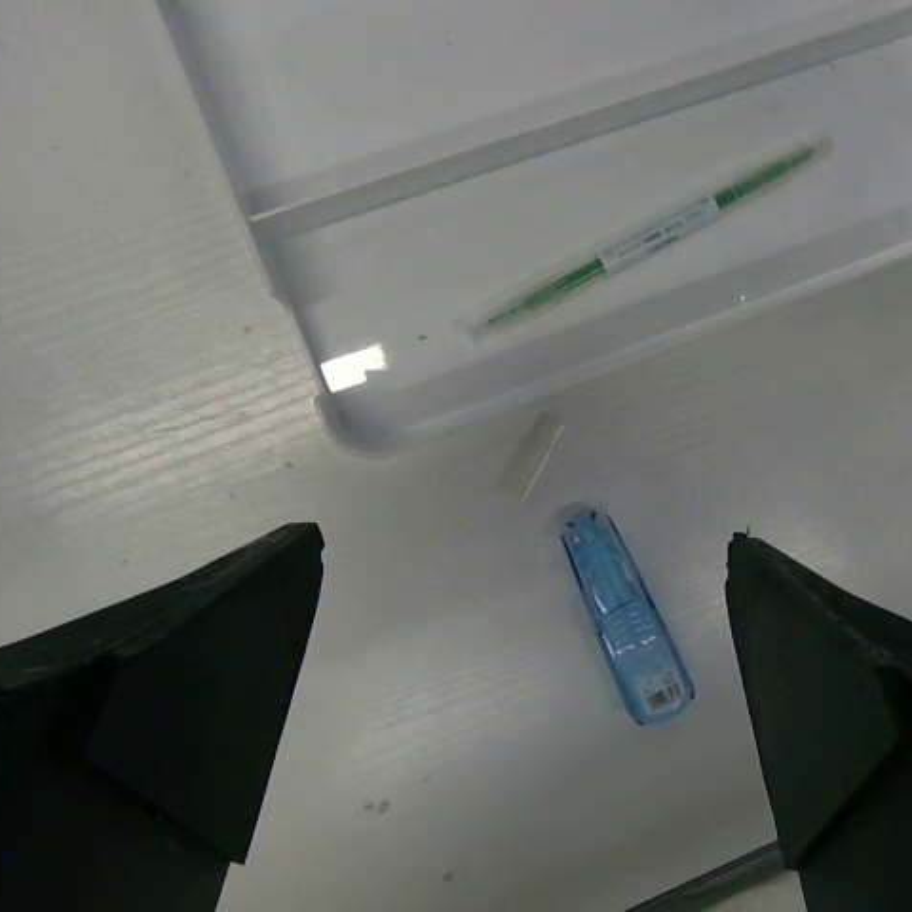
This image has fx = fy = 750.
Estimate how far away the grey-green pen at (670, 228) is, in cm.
29.0
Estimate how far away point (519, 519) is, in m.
0.277
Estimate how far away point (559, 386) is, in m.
0.273
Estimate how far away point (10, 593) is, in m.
0.247
